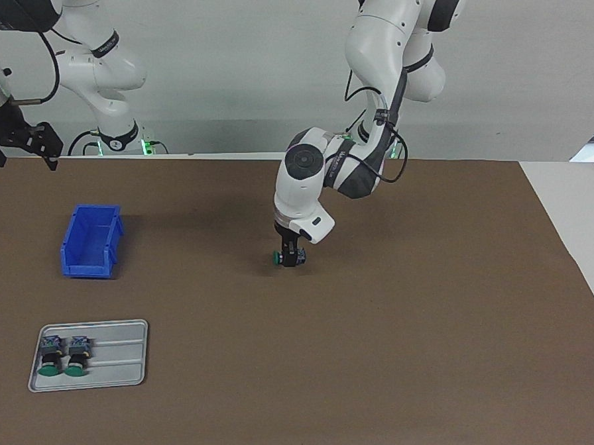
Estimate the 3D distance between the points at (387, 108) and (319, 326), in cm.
48.6
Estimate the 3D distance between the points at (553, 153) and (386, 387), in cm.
200.1
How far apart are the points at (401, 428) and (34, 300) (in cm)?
85.1
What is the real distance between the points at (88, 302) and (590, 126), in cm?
242.6
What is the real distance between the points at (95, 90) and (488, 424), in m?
1.237
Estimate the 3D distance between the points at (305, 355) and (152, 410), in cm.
34.0
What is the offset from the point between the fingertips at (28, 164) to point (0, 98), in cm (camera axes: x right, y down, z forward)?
5.0, -6.2, -16.5
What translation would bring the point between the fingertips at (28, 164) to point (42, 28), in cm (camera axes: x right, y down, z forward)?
11.8, -14.9, -18.3
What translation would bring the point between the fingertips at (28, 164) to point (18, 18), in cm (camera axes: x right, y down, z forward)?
10.1, -14.7, -21.0
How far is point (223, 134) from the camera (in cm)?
195.3
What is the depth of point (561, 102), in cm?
187.9
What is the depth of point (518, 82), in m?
1.775
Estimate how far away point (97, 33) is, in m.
1.006
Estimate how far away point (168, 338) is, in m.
0.910
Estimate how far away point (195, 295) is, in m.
0.975
